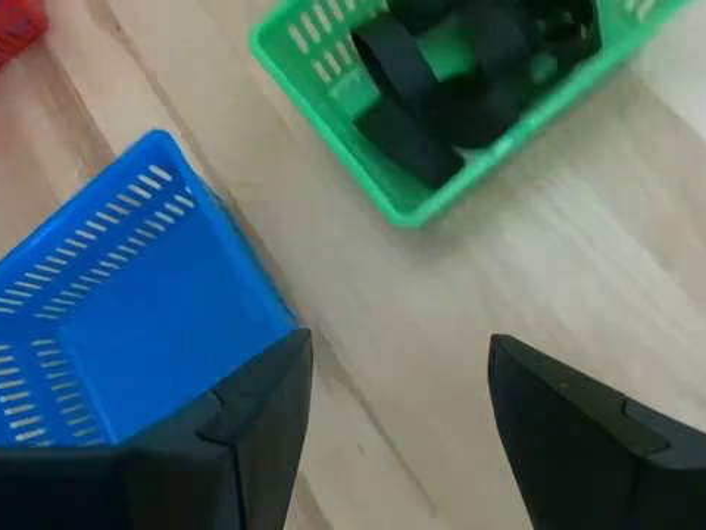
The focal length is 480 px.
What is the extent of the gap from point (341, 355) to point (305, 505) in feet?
0.242

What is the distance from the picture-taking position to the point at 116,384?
26.1 centimetres

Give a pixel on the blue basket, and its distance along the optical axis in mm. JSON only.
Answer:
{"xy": [108, 309], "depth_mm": 267}

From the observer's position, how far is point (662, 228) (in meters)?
0.199

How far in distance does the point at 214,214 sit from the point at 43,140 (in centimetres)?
18.5

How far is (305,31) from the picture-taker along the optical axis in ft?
0.696

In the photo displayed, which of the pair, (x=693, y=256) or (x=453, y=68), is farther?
(x=453, y=68)

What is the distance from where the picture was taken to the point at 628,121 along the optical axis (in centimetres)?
20.8

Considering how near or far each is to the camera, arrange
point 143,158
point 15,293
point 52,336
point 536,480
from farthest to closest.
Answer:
1. point 52,336
2. point 15,293
3. point 143,158
4. point 536,480

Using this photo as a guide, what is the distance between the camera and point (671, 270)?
0.197 m

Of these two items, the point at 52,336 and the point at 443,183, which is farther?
the point at 52,336

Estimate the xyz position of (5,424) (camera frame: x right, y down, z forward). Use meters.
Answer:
(-0.162, 0.075, 0.221)

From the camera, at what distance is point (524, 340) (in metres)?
0.209

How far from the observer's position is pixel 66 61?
0.996ft

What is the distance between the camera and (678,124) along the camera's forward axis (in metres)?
0.203

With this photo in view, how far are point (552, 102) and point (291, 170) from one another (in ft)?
0.441

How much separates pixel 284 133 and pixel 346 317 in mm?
104

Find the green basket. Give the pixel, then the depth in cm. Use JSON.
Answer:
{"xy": [374, 184], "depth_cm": 17.7}

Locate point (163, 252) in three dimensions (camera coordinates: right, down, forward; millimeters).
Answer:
(-103, -7, 260)
